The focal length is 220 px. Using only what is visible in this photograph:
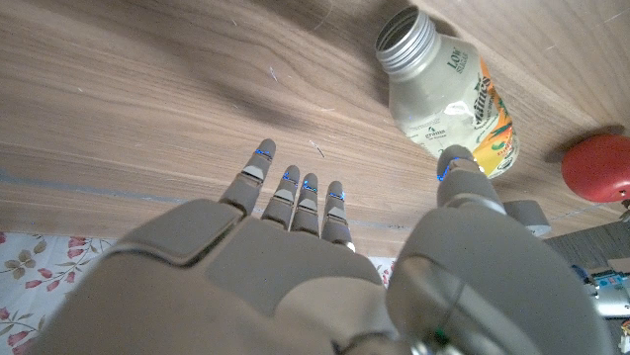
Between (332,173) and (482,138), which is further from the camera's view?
(332,173)

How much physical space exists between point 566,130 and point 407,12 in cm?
31.3

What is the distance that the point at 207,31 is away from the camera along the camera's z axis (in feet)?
0.539

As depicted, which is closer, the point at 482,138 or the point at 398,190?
the point at 482,138

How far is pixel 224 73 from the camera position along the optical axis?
0.632 feet

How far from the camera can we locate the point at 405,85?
0.159 meters

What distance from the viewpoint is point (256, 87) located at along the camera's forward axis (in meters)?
0.206

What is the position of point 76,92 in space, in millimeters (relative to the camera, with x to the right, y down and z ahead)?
(-209, -69, 199)

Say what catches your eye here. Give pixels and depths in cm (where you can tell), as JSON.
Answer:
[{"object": "can", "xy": [448, 93], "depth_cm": 15.1}, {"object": "apple", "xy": [596, 168]}]

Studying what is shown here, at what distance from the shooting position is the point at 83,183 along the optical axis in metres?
0.319

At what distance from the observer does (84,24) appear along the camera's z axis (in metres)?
0.156

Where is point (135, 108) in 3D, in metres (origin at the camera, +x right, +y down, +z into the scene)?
(-0.173, -0.061, 0.217)

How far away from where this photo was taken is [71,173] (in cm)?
29.9

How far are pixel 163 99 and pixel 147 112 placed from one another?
0.028 metres

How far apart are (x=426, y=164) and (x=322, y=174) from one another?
6.34 inches

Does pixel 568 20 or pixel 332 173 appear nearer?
pixel 568 20

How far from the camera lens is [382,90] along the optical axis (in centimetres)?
21.8

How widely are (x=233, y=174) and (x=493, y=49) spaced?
12.60 inches
